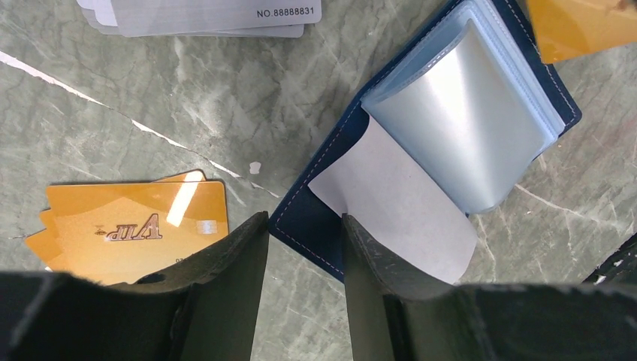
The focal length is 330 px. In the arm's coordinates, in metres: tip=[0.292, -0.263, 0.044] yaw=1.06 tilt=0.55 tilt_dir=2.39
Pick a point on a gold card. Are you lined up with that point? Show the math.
Gold card: pixel (136, 226)
Spot straight below the gripper: (304, 220)
Gap right in the image ≈ -0.087 m
Gap up in the image ≈ -0.014 m
Image right, in the arm's axes = (cos(yaw), sin(yaw)) = (cos(1.06), sin(1.06)) = (0.489, 0.872)
Image up, in the arm's axes = (-sin(yaw), cos(yaw)) = (-0.872, 0.489)
Move = gap right × image right + gap up × image up = -0.087 × (0.489, 0.872) + (-0.014) × (-0.872, 0.489) = (-0.030, -0.083) m
Target = tip + move = (0.292, -0.263) + (-0.030, -0.083) = (0.262, -0.346) m
Length of the move = √((-0.030)² + (-0.083)²) = 0.088 m
Lined up (within 0.02 m)? 0.088 ≥ 0.02, so no
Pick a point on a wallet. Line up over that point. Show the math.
Wallet: pixel (474, 107)
Spot straight below the gripper: (304, 220)
Gap right in the image ≈ 0.080 m
Gap up in the image ≈ 0.049 m
Image right, in the arm's axes = (cos(yaw), sin(yaw)) = (cos(1.06), sin(1.06)) = (0.489, 0.872)
Image up, in the arm's axes = (-sin(yaw), cos(yaw)) = (-0.872, 0.489)
Move = gap right × image right + gap up × image up = 0.080 × (0.489, 0.872) + 0.049 × (-0.872, 0.489) = (-0.004, 0.094) m
Target = tip + move = (0.292, -0.263) + (-0.004, 0.094) = (0.288, -0.169) m
Length of the move = √((-0.004)² + 0.094²) = 0.094 m
Lined up before the move (within 0.02 m)? 0.094 ≥ 0.02, so no
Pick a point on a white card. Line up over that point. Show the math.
White card: pixel (375, 186)
Spot straight below the gripper: (304, 220)
Gap right in the image ≈ 0.033 m
Gap up in the image ≈ 0.015 m
Image right, in the arm's axes = (cos(yaw), sin(yaw)) = (cos(1.06), sin(1.06)) = (0.489, 0.872)
Image up, in the arm's axes = (-sin(yaw), cos(yaw)) = (-0.872, 0.489)
Move = gap right × image right + gap up × image up = 0.033 × (0.489, 0.872) + 0.015 × (-0.872, 0.489) = (0.003, 0.036) m
Target = tip + move = (0.292, -0.263) + (0.003, 0.036) = (0.295, -0.227) m
Length of the move = √(0.003² + 0.036²) = 0.036 m
Lined up before the move (within 0.02 m)? 0.036 ≥ 0.02, so no
